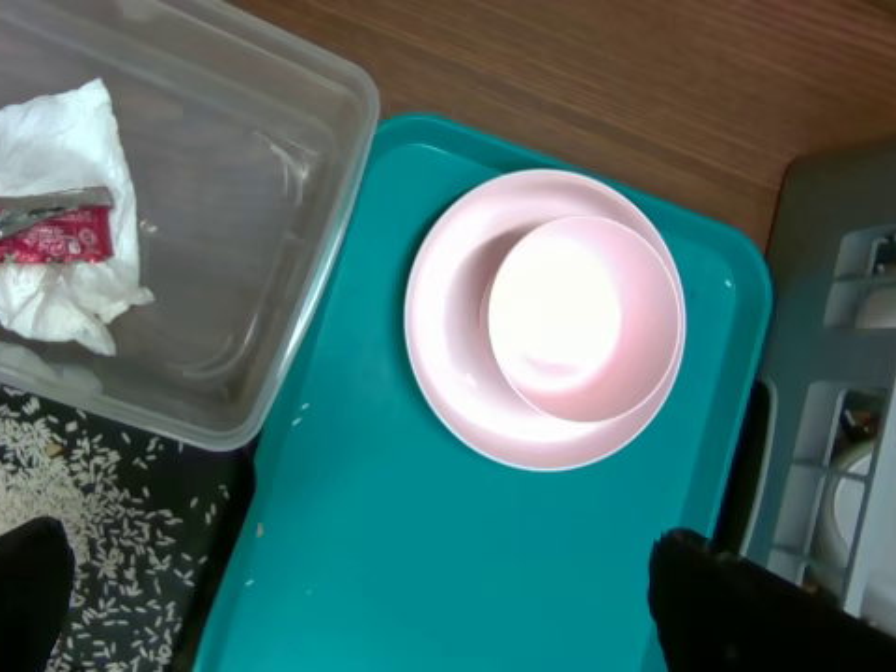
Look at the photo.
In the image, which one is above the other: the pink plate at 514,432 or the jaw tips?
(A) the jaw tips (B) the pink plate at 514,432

(B)

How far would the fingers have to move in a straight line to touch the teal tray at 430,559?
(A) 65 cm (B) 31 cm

(B)

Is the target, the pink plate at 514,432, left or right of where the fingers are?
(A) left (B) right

(B)

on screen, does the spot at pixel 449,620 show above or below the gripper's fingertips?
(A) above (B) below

(B)

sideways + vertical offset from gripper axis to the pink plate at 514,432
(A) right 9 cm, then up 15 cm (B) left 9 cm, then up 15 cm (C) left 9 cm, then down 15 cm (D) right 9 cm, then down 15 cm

(D)

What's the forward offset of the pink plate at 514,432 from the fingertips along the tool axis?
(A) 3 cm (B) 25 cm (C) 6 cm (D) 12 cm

(B)

